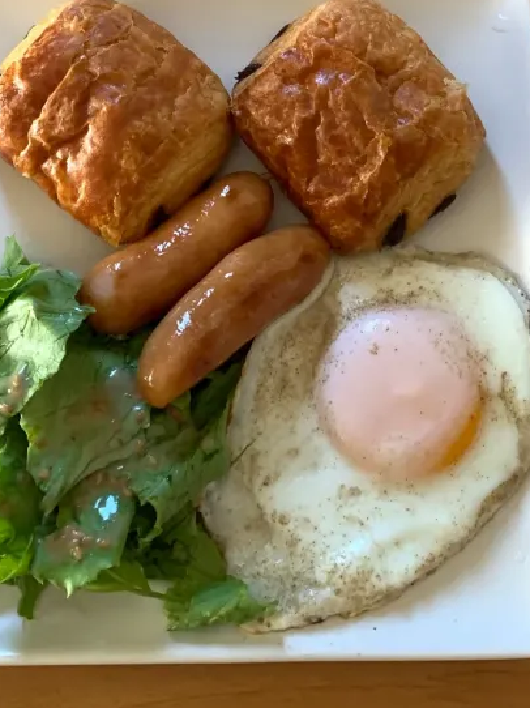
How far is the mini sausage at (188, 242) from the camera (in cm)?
32.6
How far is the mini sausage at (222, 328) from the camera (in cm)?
31.8
